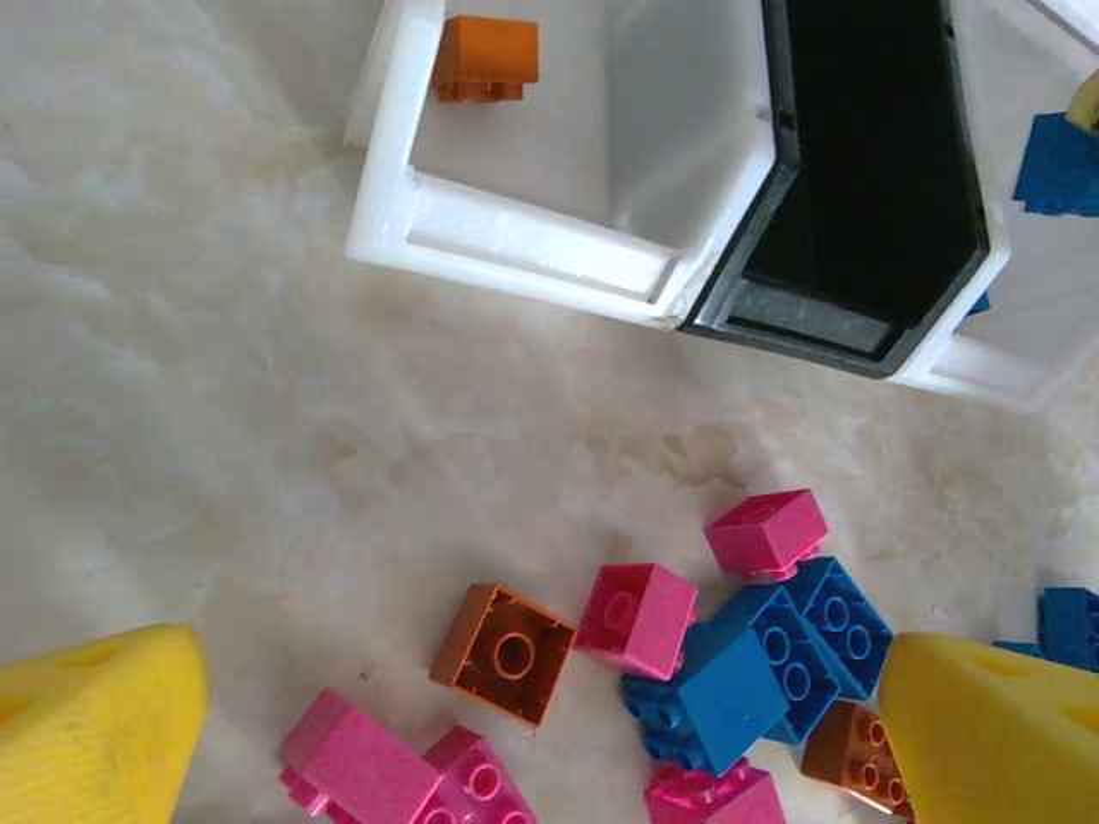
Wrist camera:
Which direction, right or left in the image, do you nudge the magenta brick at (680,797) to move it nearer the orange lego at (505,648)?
Left.

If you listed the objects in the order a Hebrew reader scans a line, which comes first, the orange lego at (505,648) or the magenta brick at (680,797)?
The magenta brick.

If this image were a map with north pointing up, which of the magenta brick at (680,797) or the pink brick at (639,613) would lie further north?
The pink brick.

